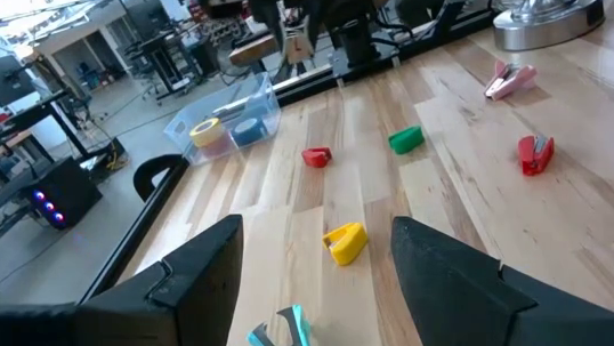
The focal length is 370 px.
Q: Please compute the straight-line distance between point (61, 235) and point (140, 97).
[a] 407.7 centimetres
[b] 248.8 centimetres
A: b
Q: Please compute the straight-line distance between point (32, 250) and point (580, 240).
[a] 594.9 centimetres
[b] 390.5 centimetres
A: b
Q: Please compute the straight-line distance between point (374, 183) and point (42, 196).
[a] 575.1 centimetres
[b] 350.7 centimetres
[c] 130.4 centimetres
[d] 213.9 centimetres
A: b
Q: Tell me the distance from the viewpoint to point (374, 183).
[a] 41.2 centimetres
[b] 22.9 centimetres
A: a
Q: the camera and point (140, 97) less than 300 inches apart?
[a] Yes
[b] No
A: a
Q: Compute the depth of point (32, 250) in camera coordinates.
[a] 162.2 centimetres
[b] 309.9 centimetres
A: b
